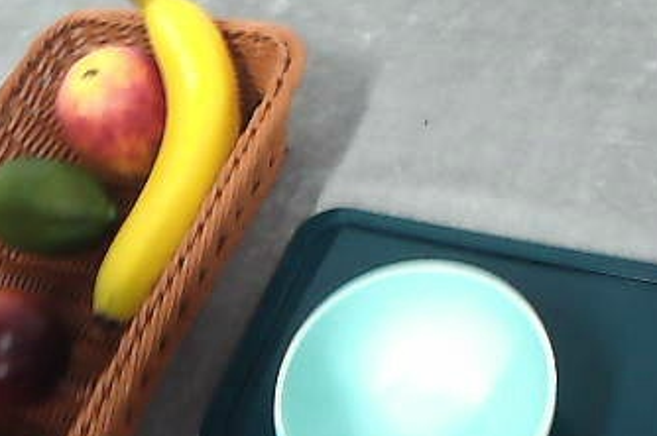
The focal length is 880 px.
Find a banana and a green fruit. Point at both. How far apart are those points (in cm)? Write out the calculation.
Banana: pixel (191, 54), depth ≈ 48.7 cm
Green fruit: pixel (44, 205), depth ≈ 48.6 cm
Offset in the image plane ≈ 11.6 cm
Depth offset = 48.7 − 48.6 = 0.1 cm
Total distance = √(offset in the image plane² + depth offset²) = √(11.6² + 0.1²) = 11.6 cm
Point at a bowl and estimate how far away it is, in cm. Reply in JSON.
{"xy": [414, 397], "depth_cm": 42.3}
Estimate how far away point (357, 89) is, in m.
0.547
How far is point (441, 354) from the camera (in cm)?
42.1
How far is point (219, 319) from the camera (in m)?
0.489
